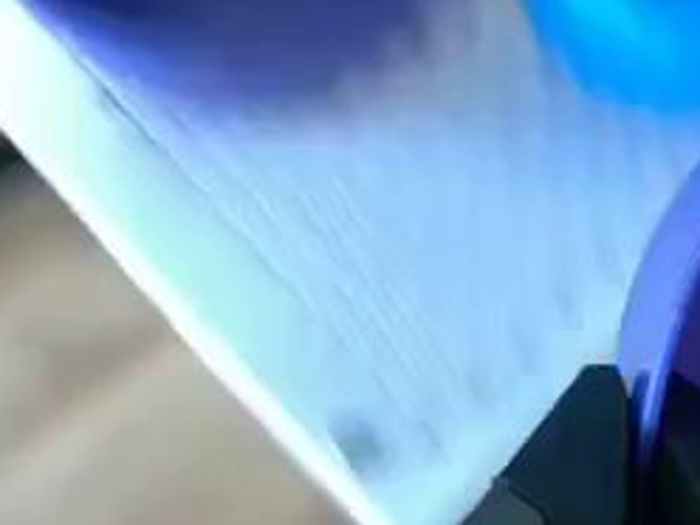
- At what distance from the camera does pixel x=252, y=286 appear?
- Roughly 0.24 m.
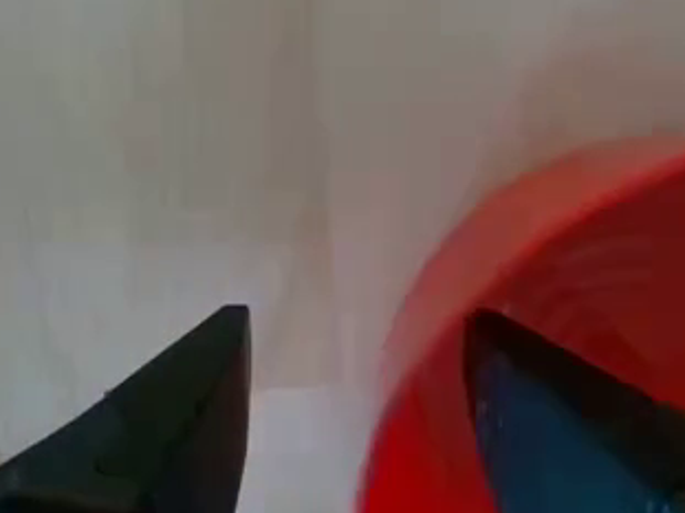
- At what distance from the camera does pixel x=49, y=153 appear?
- Roughly 0.13 m.
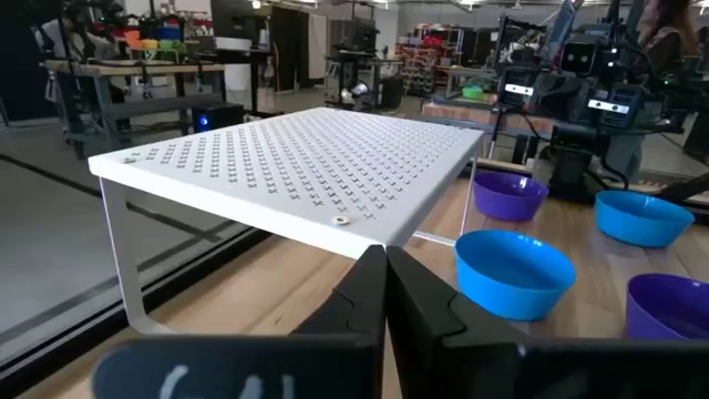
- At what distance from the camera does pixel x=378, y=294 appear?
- Roughly 0.07 m.
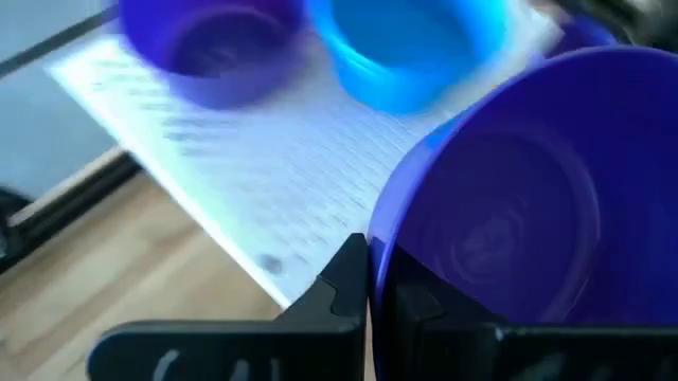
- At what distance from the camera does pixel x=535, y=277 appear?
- Roughly 0.14 m.
